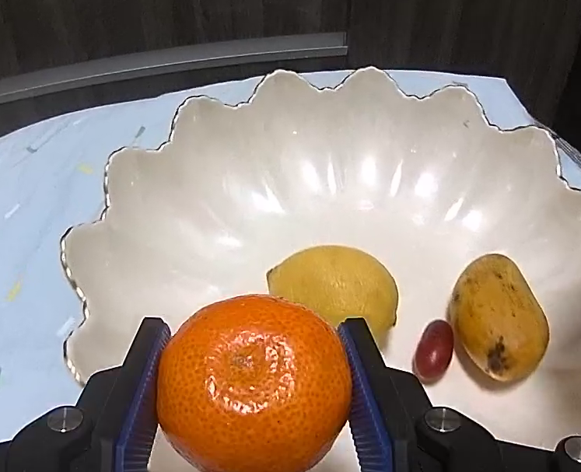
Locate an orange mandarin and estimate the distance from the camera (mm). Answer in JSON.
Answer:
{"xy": [254, 389], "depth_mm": 89}

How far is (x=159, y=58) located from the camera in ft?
1.861

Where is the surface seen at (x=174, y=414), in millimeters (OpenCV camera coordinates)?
(-23, 36, 90)

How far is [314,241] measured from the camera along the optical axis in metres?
0.290

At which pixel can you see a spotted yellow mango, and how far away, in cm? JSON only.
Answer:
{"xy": [498, 326], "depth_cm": 20.7}

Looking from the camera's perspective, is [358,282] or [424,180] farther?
[424,180]

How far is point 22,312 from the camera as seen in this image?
0.247 metres

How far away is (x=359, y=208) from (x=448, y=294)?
82 mm

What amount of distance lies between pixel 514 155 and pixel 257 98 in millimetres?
167

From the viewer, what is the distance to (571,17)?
2.022 feet

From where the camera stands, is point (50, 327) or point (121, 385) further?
point (50, 327)

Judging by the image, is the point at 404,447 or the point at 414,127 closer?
the point at 404,447

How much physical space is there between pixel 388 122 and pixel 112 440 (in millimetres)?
276

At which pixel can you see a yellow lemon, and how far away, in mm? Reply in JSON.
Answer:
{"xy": [340, 282], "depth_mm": 206}

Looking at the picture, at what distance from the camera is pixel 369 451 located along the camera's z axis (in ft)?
0.275

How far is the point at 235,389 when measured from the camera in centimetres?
8.9

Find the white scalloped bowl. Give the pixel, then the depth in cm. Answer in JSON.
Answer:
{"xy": [336, 162], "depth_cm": 31.1}

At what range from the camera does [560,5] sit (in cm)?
61.7

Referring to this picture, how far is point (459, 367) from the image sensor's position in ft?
0.755

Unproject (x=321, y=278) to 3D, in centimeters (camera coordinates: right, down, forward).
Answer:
(1.4, 1.9, 20.8)

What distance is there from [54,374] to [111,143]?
0.196 metres
